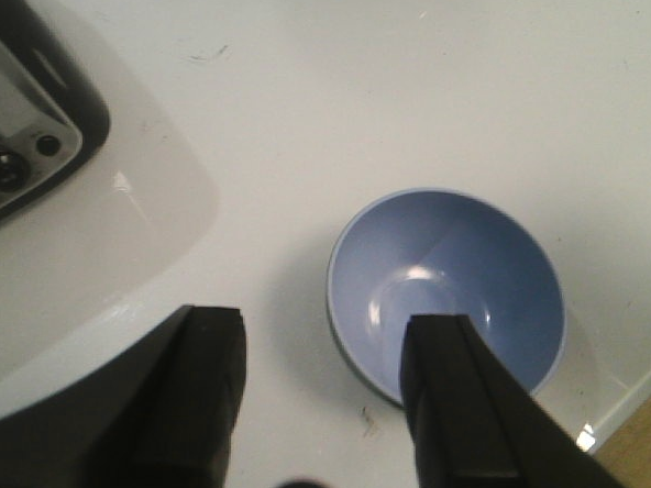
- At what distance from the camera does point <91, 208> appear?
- About 39.2 cm.
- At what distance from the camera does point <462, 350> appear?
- About 10.0 cm.
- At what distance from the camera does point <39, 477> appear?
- About 6.3 cm.
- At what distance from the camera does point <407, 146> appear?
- About 40.9 cm.
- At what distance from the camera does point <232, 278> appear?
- About 37.3 cm.
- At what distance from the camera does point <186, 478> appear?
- About 7.7 cm.
